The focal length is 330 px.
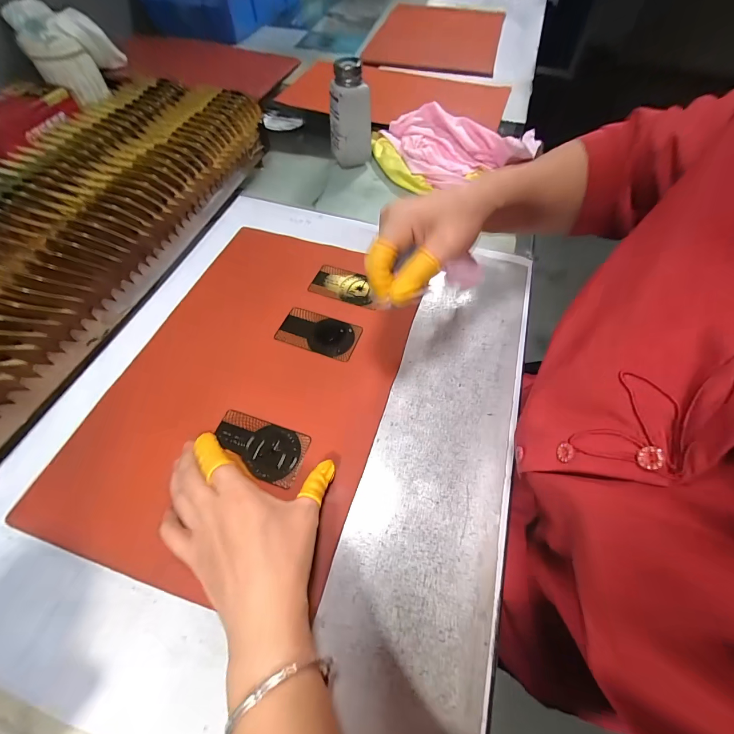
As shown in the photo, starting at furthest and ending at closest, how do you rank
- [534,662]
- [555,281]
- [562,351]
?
1. [555,281]
2. [534,662]
3. [562,351]

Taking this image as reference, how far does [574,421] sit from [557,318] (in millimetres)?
1230

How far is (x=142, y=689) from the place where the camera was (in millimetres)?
219

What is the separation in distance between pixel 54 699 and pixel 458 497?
307 mm

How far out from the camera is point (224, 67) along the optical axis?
75.5 centimetres

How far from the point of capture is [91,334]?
0.34 metres

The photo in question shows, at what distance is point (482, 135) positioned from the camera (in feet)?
1.72

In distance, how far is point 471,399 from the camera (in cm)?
33.3

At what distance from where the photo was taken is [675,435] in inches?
6.50

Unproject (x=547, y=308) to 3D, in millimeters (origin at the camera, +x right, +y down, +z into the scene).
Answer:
(695, -226, 1287)

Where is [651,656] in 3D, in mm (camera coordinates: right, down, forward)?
(114, 116, 134)

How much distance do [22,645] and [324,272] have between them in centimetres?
40.5

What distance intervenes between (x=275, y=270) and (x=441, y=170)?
0.979 feet

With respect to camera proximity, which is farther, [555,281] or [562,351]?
[555,281]

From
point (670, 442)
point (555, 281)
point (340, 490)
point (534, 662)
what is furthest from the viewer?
point (555, 281)

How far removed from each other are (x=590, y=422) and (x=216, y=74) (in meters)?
1.02

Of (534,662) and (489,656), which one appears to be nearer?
(489,656)

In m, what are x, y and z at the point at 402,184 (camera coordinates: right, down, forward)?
(0.055, -0.287, 0.525)

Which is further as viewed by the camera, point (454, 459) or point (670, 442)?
point (454, 459)

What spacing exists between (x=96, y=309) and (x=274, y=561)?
0.31 m

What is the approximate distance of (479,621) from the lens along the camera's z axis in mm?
240

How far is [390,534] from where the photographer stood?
0.27 m

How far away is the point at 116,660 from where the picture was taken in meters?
0.23
